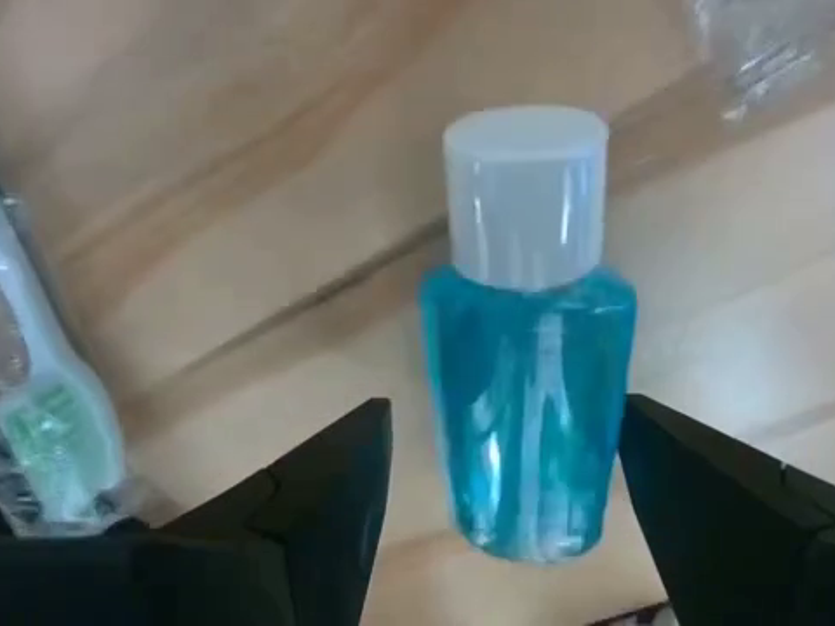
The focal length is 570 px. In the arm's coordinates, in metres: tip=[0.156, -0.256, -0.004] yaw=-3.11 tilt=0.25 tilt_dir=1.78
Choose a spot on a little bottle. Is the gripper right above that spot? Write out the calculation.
Little bottle: pixel (529, 339)
Spot straight below the gripper: (511, 416)
Error right in the picture ≈ 0.001 m
Error up in the picture ≈ 0.027 m
Picture right, in the arm's axes = (cos(yaw), sin(yaw)) = (cos(-3.11), sin(-3.11)) = (-1.000, -0.032)
Picture up, in the arm's axes = (-sin(yaw), cos(yaw)) = (0.032, -1.000)
Move = error right × picture right + error up × picture up = 0.001 × (-1.000, -0.032) + 0.027 × (0.032, -1.000) = (0.000, -0.027) m
Goal = tip + move = (0.156, -0.256) + (0.000, -0.027) = (0.156, -0.283) m
Distance to move = √(0.000² + (-0.027)²) = 0.027 m
Lined up (within 0.02 m)? 0.027 ≥ 0.02, so no
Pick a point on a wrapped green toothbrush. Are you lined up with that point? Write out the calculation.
Wrapped green toothbrush: pixel (21, 392)
Spot straight below the gripper: (511, 416)
Error right in the picture ≈ -0.095 m
Error up in the picture ≈ 0.006 m
Picture right, in the arm's axes = (cos(yaw), sin(yaw)) = (cos(-3.11), sin(-3.11)) = (-1.000, -0.032)
Picture up, in the arm's axes = (-sin(yaw), cos(yaw)) = (0.032, -1.000)
Move = error right × picture right + error up × picture up = -0.095 × (-1.000, -0.032) + 0.006 × (0.032, -1.000) = (0.095, -0.003) m
Goal = tip + move = (0.156, -0.256) + (0.095, -0.003) = (0.251, -0.259) m
Distance to move = √(0.095² + (-0.003)²) = 0.095 m
Lined up (within 0.02 m)? 0.095 ≥ 0.02, so no
